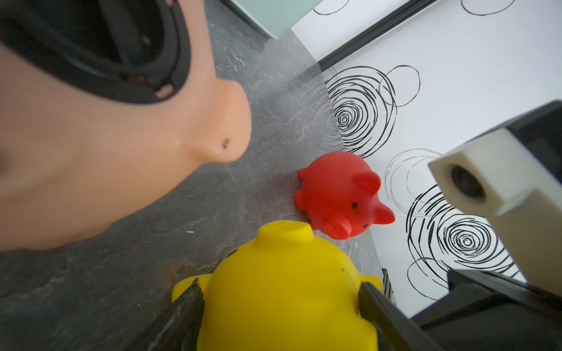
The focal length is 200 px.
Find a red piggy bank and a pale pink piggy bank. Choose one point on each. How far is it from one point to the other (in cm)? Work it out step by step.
Red piggy bank: pixel (337, 195), depth ≈ 23.6 cm
Pale pink piggy bank: pixel (106, 158), depth ≈ 3.9 cm
Offset across the image ≈ 10.7 cm
Depth offset = 23.6 - 3.9 = 19.7 cm
Distance = √(offset across the image² + depth offset²) = √(10.7² + 19.7²) = 22.4 cm
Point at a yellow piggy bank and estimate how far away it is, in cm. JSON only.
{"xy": [286, 252], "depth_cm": 9.5}
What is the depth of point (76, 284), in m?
0.090
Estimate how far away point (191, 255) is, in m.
0.137
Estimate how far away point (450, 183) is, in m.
0.111
